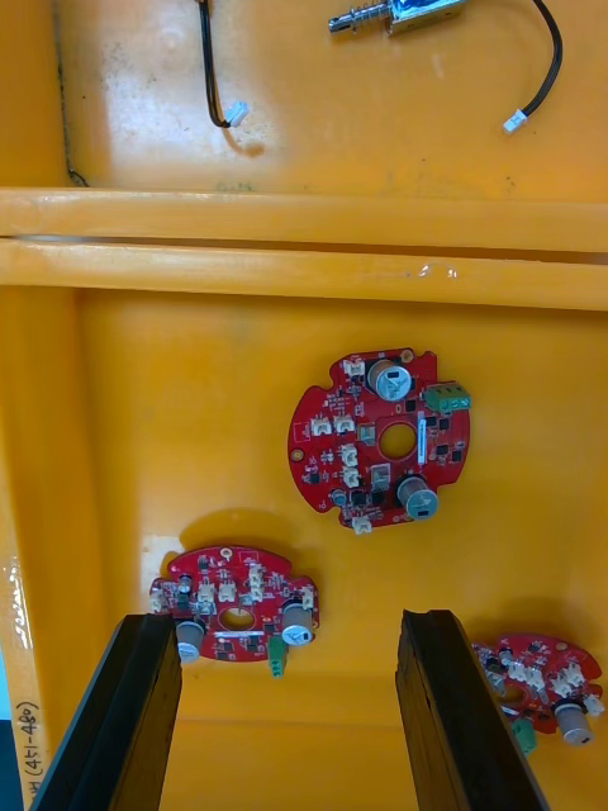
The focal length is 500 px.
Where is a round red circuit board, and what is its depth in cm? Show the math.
Position in the image: (322, 435)
Edges: (306, 500), (439, 383)
Apparent size = sqrt((439 - 306)^2 + (500 - 383)^2) = 177 px
Physical size ≈ 8.6 cm
Depth = focal length * physical size / apparent size = 500 * 8.6 / 177 = 24.3 cm
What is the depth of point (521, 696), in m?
0.29
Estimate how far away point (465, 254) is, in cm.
16.6
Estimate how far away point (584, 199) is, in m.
0.22
